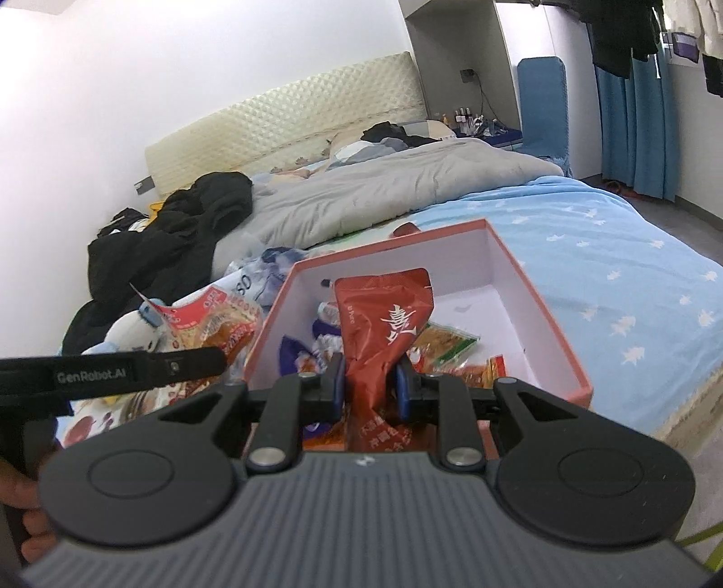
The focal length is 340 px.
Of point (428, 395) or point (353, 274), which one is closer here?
point (428, 395)

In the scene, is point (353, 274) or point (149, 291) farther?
point (149, 291)

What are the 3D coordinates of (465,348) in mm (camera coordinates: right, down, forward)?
(123, 85, 397)

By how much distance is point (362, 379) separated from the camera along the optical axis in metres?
0.12

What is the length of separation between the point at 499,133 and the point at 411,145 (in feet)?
2.29

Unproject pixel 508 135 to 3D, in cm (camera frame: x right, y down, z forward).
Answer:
(81.8, -83.2, 167.5)

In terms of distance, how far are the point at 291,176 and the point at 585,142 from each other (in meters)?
1.90

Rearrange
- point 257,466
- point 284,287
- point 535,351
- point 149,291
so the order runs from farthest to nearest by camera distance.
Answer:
point 149,291 → point 284,287 → point 535,351 → point 257,466

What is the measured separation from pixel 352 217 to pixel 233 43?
1728 mm

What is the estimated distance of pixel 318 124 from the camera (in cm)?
186.6

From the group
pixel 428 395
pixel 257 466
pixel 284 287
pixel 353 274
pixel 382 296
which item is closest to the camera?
pixel 257 466

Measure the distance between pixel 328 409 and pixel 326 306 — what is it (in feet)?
1.40

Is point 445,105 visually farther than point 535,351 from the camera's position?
Yes

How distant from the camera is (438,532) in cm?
3.8

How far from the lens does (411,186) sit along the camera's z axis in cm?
84.9

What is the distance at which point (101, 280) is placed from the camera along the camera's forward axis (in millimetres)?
721

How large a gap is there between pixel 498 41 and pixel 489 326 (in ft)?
5.92

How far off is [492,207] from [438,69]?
1587mm

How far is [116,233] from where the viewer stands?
770 millimetres

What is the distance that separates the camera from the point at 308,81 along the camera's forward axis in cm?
174.5

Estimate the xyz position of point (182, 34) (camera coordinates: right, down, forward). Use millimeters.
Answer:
(-1191, -1597, 1485)

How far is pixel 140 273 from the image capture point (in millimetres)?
748

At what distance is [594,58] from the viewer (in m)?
0.85
